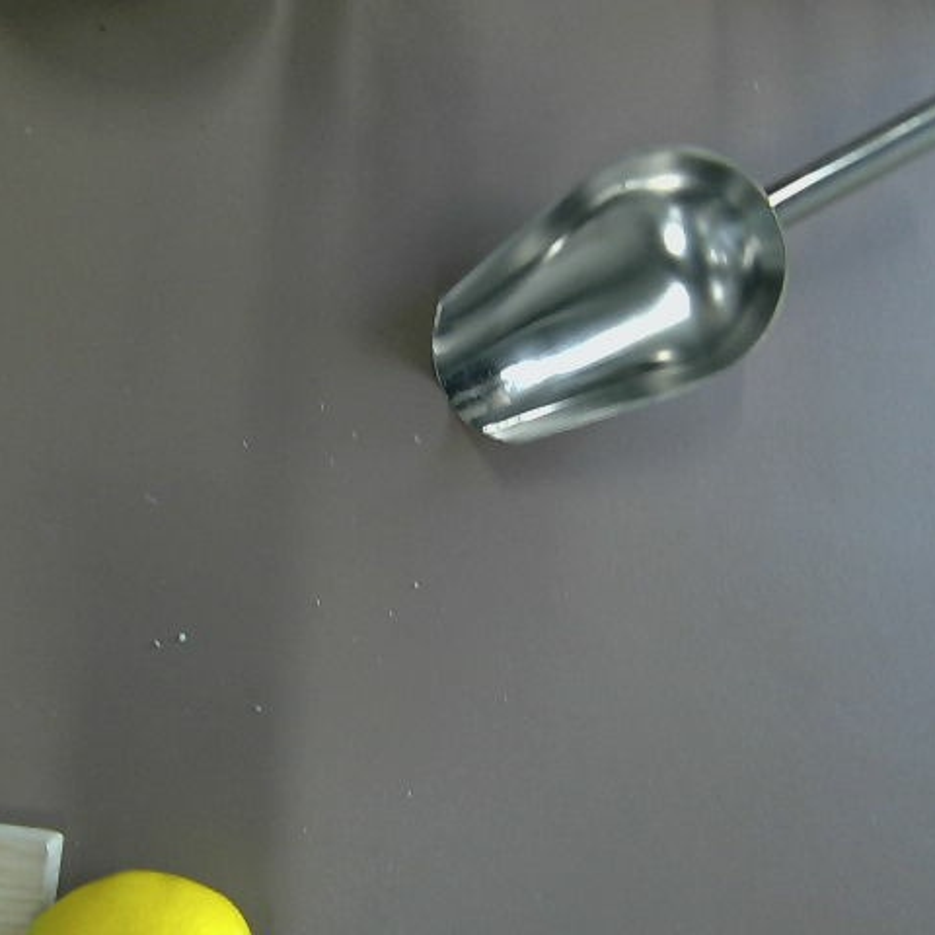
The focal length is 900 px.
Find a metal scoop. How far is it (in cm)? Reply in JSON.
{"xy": [643, 283], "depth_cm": 37.1}
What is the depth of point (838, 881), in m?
0.38
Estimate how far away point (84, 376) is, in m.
0.40
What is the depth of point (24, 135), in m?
0.41
